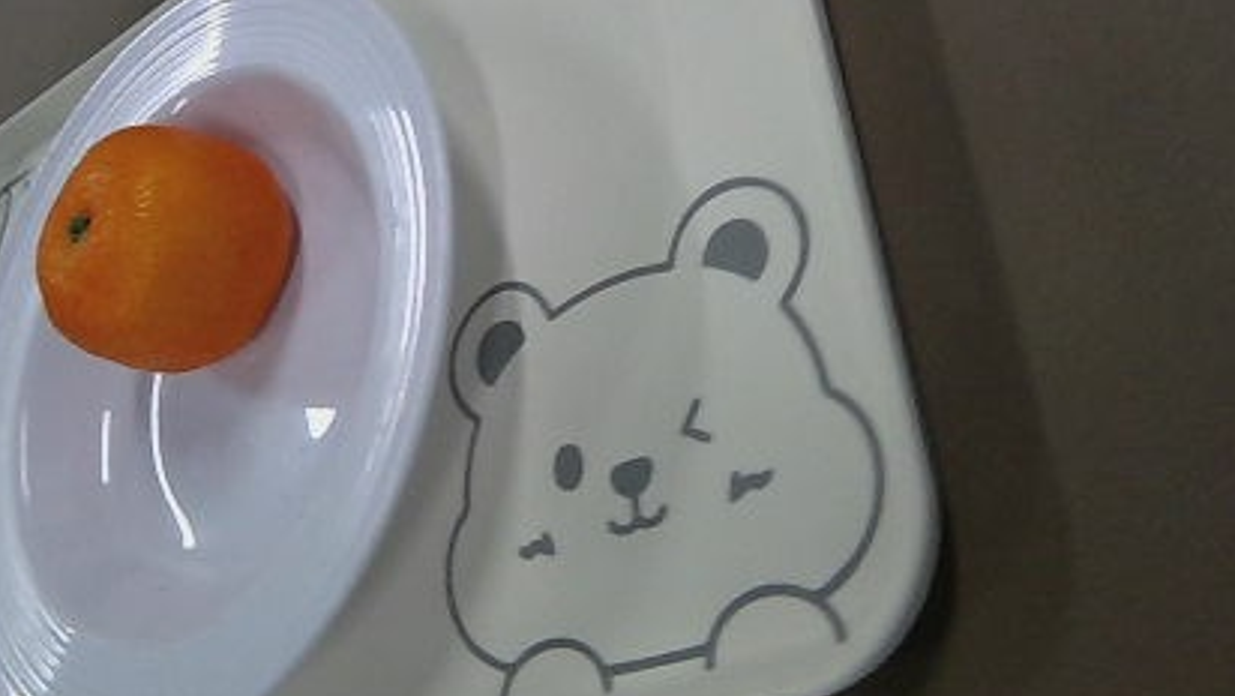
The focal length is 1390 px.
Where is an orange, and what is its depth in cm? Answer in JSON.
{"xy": [163, 250], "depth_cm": 38.0}
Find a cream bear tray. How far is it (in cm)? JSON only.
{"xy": [735, 7], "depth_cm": 32.8}
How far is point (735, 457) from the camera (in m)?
0.291
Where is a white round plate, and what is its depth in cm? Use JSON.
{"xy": [193, 571], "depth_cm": 40.2}
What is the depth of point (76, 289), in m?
0.382
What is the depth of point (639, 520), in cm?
30.2
